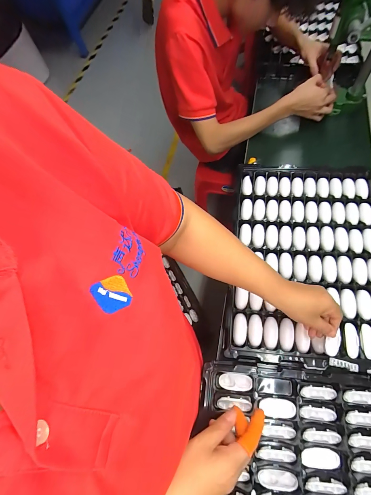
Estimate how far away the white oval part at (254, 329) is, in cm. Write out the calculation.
Opposite edges: (255, 314), (255, 348)
Real span ~ 6.8 cm
Apparent span = 348 - 314 = 34 px
Focal length ~ 250 px
Distance from the camera = focal length * real span / apparent span = 250 * 6.8 / 34 = 50.0 cm
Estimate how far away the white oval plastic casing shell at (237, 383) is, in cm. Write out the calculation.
Opposite edges: (218, 380), (252, 383)
Real span ~ 6.2 cm
Apparent span = sqrt((252 - 218)**2 + (383 - 380)**2) = 34 px
Distance from the camera = focal length * real span / apparent span = 250 * 6.2 / 34 = 45.6 cm
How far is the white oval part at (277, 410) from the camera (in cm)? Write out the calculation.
Opposite edges: (258, 407), (296, 409)
Real span ~ 6.3 cm
Apparent span = sqrt((296 - 258)**2 + (409 - 407)**2) = 38 px
Distance from the camera = focal length * real span / apparent span = 250 * 6.3 / 38 = 41.4 cm
